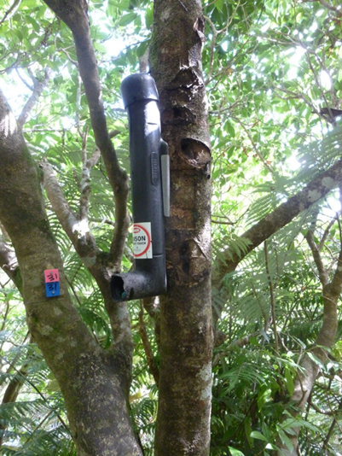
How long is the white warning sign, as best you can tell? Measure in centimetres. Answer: 6.9
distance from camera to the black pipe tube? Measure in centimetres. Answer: 111.5
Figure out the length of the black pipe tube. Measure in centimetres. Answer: 43.6
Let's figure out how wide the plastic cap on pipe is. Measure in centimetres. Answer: 6.9
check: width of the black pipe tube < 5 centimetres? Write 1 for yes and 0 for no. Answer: 0
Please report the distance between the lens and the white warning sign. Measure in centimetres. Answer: 110.1
